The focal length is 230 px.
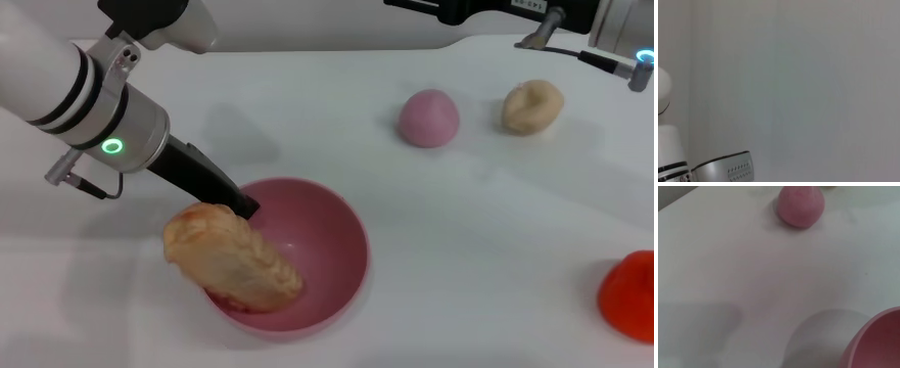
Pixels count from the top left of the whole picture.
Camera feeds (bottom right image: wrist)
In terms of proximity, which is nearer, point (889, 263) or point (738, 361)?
point (738, 361)

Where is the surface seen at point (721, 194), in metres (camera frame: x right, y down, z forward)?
(-0.078, -0.118, 0.329)

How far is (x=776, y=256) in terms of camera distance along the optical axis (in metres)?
0.294

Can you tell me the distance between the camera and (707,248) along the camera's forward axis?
0.283 meters

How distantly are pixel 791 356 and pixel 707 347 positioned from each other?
8.6cm

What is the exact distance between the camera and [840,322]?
10.48 inches

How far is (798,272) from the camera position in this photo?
28.9cm

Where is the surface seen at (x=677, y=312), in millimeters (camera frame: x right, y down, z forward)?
(-102, 36, 242)

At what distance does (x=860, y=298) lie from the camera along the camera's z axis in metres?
0.285

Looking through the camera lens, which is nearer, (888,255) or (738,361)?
(738,361)

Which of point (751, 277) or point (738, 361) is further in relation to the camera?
point (751, 277)

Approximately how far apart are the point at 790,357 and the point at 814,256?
133 mm

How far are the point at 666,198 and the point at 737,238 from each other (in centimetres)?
12.3

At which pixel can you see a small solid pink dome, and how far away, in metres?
(800, 205), 0.295 metres

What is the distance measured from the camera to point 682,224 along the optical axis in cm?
29.4

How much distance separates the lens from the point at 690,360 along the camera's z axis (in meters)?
0.223

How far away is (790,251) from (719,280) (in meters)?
0.099

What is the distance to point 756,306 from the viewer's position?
259 millimetres
